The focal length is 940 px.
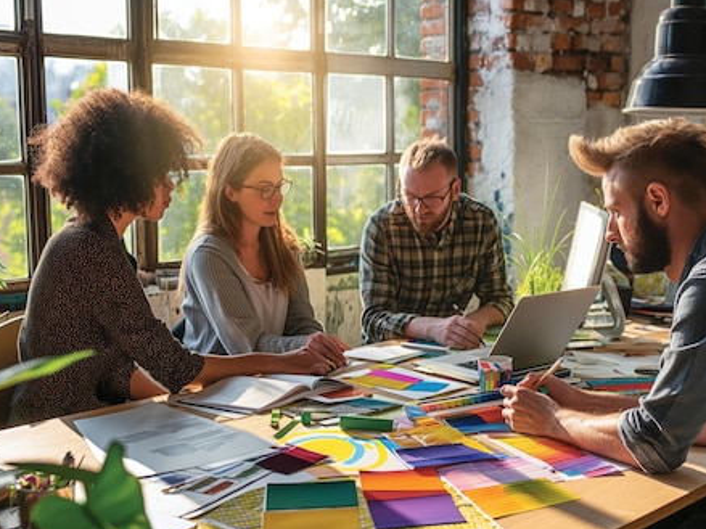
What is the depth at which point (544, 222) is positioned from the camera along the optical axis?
455cm

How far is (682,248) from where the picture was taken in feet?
6.16

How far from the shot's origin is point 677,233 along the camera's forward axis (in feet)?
6.17

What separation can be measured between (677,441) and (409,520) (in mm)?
519

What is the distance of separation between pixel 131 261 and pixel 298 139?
6.04 ft

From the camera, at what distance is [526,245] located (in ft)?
14.7

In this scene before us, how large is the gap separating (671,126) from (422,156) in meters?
1.36

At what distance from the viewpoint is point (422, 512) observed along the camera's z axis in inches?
56.8

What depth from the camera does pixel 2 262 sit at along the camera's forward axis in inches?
129

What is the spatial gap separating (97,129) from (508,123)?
250cm

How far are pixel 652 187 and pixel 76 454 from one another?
4.04 feet

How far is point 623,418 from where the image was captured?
1690mm

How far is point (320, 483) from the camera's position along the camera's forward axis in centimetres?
157

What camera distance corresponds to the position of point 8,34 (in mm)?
3193

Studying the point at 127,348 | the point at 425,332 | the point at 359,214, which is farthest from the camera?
the point at 359,214

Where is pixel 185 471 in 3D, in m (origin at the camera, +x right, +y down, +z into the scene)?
(-0.29, 0.36, 1.62)

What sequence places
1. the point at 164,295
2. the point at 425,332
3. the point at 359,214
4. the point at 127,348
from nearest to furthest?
1. the point at 127,348
2. the point at 425,332
3. the point at 164,295
4. the point at 359,214

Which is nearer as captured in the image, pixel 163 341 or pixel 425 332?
pixel 163 341

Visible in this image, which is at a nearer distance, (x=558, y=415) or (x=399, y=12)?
(x=558, y=415)

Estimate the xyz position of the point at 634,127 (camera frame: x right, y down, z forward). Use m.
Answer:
(0.59, -0.29, 1.95)

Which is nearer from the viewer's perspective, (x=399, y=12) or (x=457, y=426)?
(x=457, y=426)

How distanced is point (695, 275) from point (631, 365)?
2.75 feet

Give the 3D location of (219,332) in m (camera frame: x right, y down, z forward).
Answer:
(-0.38, 0.19, 2.69)
